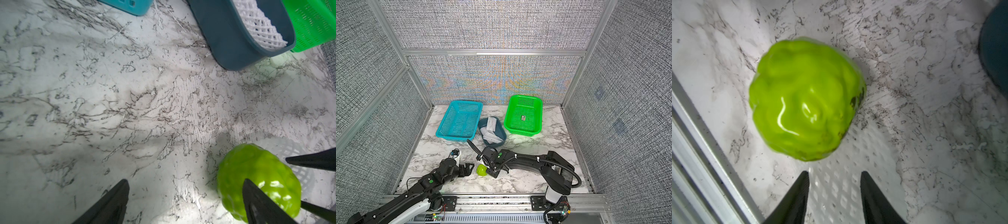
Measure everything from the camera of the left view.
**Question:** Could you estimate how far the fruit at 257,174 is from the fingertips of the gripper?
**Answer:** About 6.5 cm.

